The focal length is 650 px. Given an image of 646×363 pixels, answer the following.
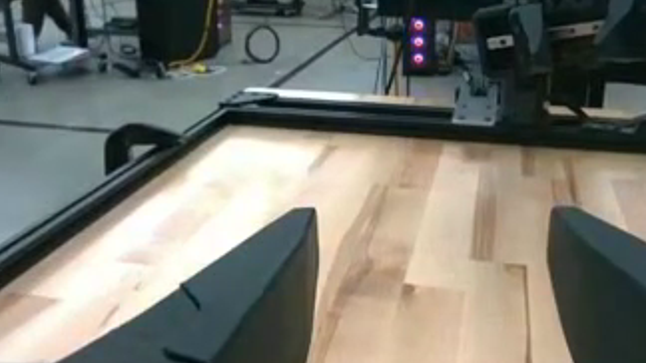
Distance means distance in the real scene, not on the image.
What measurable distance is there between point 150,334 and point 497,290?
0.42 m

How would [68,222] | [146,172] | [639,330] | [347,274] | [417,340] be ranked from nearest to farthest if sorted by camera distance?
[639,330], [417,340], [347,274], [68,222], [146,172]

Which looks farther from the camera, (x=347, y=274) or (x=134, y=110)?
(x=134, y=110)

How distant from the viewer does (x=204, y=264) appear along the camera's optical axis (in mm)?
504

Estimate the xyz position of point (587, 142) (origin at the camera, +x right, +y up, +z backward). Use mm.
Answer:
(304, 44, -718)

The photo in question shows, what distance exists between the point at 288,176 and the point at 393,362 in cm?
30.1

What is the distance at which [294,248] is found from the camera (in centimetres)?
8.8

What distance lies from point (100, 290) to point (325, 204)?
20.7 cm

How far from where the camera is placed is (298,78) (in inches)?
160.91

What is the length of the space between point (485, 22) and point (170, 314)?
1.734ft

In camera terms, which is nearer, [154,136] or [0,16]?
[154,136]

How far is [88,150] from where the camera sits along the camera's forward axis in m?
3.22

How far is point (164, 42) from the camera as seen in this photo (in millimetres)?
4572

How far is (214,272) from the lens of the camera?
82mm

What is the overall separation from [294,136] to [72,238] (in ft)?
0.98

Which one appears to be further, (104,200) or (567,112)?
(567,112)

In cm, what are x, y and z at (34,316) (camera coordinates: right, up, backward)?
(-18.6, -8.6, -44.8)

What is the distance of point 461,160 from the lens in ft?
2.27

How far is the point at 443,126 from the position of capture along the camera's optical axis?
758 mm

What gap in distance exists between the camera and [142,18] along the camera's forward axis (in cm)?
452.7

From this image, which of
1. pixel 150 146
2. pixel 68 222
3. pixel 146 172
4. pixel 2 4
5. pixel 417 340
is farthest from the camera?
pixel 2 4

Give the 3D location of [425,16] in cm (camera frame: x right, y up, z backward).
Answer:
(17.7, 28.3, -107.9)
